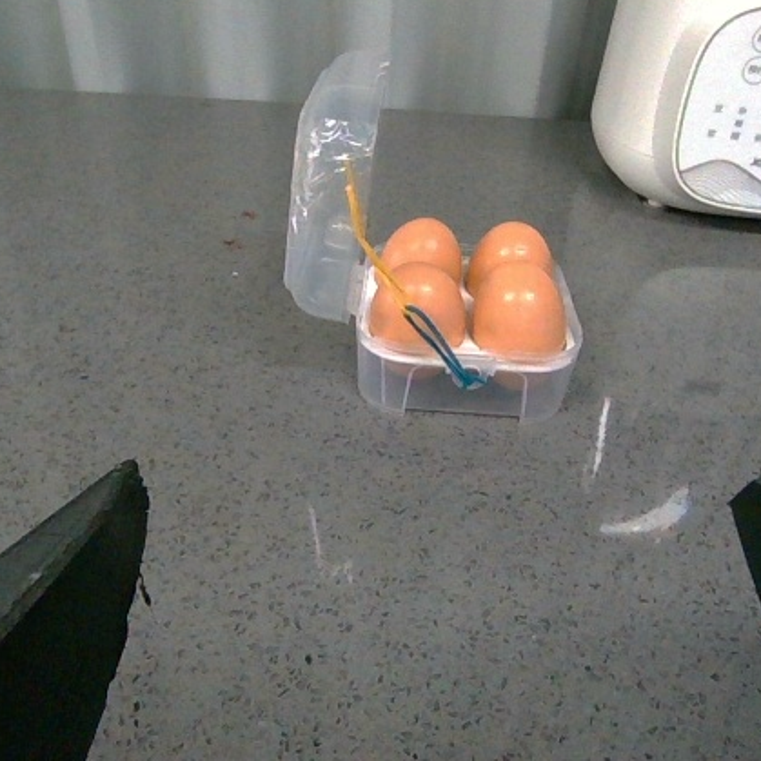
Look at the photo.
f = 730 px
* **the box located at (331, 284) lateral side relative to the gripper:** left
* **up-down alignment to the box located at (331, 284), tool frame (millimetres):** 64 down
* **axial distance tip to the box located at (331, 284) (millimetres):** 196
